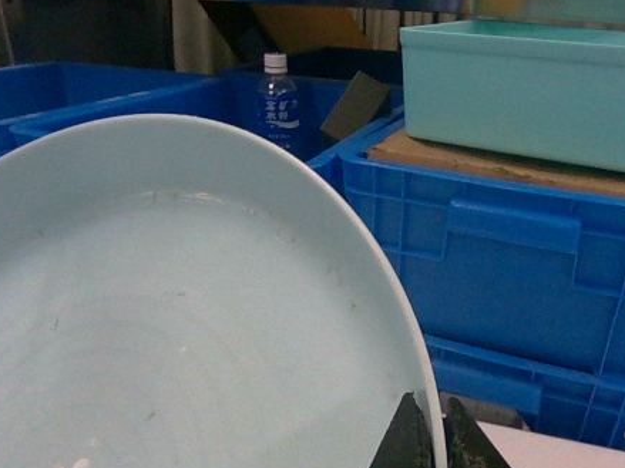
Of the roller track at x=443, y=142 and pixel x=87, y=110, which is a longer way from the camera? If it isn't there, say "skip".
skip
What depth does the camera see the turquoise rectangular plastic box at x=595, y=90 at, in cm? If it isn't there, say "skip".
45.9
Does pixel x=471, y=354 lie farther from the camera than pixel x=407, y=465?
yes
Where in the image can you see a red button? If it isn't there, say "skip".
skip
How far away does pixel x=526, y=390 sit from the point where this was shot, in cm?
47.9
